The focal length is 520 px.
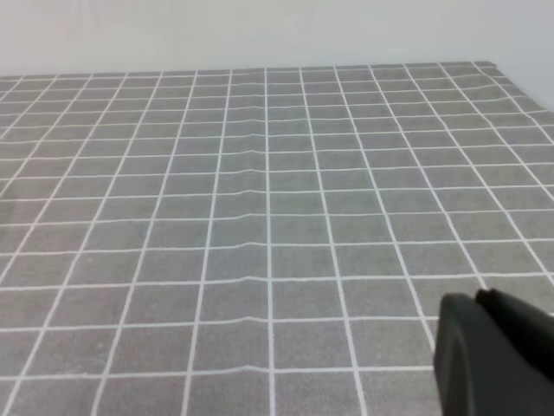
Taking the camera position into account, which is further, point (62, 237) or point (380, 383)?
point (62, 237)

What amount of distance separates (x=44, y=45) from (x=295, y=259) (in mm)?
599

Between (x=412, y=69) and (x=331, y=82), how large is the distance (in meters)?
0.141

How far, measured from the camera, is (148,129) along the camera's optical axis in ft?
2.165

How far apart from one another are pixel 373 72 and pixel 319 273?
0.506 m

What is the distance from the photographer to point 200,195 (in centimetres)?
52.7

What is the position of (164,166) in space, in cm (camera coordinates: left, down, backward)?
(11.4, -6.2, -57.7)

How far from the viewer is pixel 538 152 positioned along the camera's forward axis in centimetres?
59.3

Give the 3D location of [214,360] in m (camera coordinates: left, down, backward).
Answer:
(0.035, 0.091, -0.348)

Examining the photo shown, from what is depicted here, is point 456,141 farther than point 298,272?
Yes

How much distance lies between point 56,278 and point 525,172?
0.466 metres

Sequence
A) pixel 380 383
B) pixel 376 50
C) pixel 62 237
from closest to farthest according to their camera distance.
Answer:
pixel 380 383
pixel 62 237
pixel 376 50

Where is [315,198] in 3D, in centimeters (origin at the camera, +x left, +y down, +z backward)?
(-4.7, -2.4, -51.9)

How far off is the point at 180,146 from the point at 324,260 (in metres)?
0.264

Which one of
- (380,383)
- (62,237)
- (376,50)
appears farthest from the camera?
(376,50)

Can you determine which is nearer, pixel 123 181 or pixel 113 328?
pixel 113 328

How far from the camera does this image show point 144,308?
390mm

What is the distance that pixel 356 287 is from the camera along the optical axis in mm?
408

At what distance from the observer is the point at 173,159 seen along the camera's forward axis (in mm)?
591

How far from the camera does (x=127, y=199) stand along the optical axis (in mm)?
521

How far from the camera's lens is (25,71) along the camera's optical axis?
2.726 ft

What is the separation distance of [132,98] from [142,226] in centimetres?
32.9

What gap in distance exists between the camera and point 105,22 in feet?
2.596
